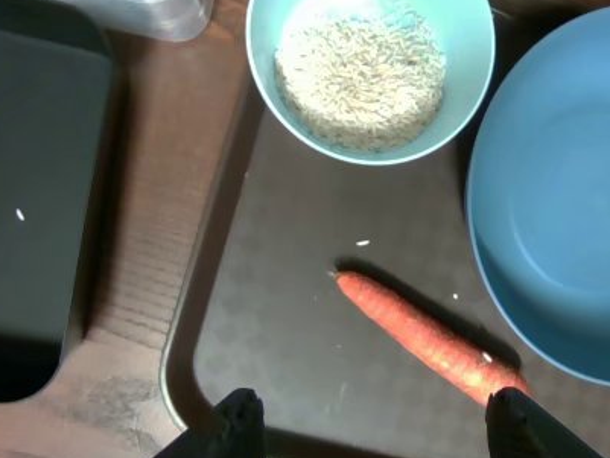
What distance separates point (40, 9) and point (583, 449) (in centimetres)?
28.7

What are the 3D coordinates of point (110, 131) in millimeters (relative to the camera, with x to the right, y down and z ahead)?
(-98, -50, 270)

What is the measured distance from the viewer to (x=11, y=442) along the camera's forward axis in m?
0.290

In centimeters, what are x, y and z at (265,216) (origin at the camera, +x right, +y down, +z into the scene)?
(-2.1, -0.7, 28.2)

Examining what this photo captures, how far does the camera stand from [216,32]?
0.281 metres

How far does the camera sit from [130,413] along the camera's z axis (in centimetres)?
28.9

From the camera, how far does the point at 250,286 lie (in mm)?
283

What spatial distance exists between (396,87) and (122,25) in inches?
5.70

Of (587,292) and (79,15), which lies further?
(587,292)

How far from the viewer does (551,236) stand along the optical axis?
0.923 feet

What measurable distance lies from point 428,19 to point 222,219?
158 mm

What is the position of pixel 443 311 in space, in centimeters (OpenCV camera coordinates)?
(8.2, 4.9, 28.4)

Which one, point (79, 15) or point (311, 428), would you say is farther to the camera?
point (311, 428)

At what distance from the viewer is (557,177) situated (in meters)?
0.280

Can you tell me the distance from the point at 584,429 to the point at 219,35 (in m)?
0.321

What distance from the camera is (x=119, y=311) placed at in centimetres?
28.7

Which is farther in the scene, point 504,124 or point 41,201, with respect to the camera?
point 41,201

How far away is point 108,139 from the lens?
0.269 meters

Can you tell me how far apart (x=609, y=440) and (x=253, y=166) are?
278 mm

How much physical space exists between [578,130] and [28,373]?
0.336m

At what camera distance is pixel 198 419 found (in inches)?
11.16
